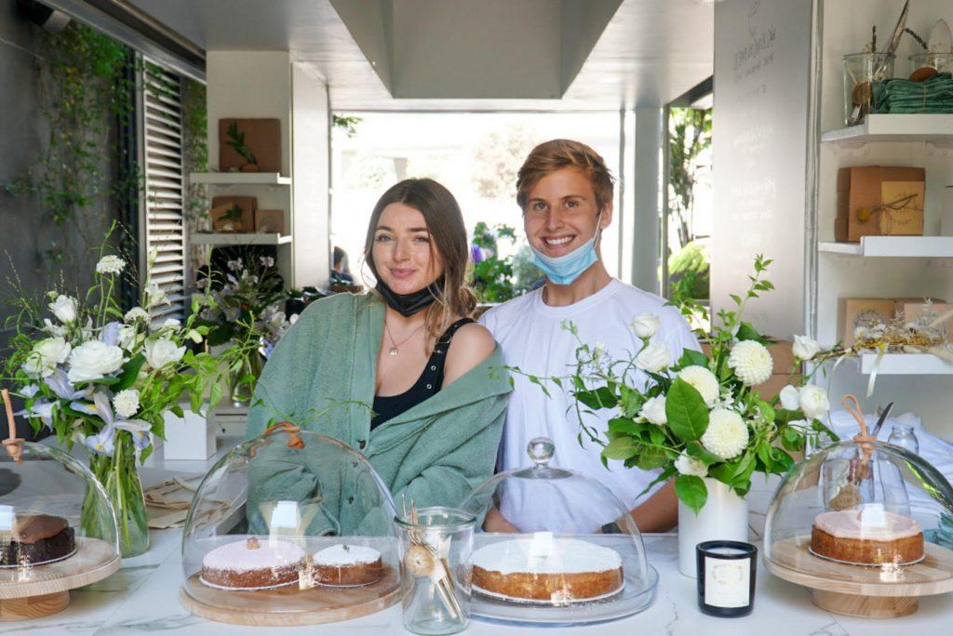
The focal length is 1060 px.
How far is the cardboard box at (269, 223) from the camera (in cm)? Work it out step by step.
Edges: (256, 221), (285, 221)
Physical span: about 14.7 cm
Span in pixels = 285 - 256 = 29 px
Depth = focal length * physical span / span in pixels = 1060 * 14.7 / 29 = 537.3 cm
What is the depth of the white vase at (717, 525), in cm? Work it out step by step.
Edges: (713, 479), (692, 578)
Physical span: about 15.7 cm
Span in pixels = sqrt((713 - 692)^2 + (578 - 479)^2) = 101 px
Depth = focal length * physical span / span in pixels = 1060 * 15.7 / 101 = 164.8 cm
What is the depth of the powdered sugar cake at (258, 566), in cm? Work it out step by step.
Edges: (201, 563), (303, 563)
Physical span: about 14.4 cm
Span in pixels = 303 - 201 = 102 px
Depth = focal length * physical span / span in pixels = 1060 * 14.4 / 102 = 149.6 cm
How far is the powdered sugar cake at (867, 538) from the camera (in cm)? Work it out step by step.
Edges: (810, 536), (923, 536)
Physical span: about 15.8 cm
Span in pixels = 923 - 810 = 113 px
Depth = focal length * physical span / span in pixels = 1060 * 15.8 / 113 = 148.2 cm
